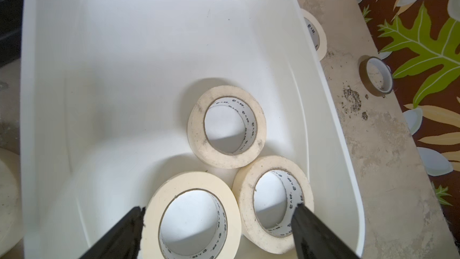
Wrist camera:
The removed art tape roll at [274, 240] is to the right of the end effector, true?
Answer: yes
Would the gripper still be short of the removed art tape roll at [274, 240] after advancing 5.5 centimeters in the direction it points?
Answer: yes
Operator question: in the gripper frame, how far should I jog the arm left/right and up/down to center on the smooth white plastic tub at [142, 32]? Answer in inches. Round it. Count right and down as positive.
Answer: [-5, -3]
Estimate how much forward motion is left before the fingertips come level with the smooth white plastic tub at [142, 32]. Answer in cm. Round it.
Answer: 25
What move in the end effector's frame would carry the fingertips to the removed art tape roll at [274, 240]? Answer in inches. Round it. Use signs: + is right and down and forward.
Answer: [3, 6, 3]
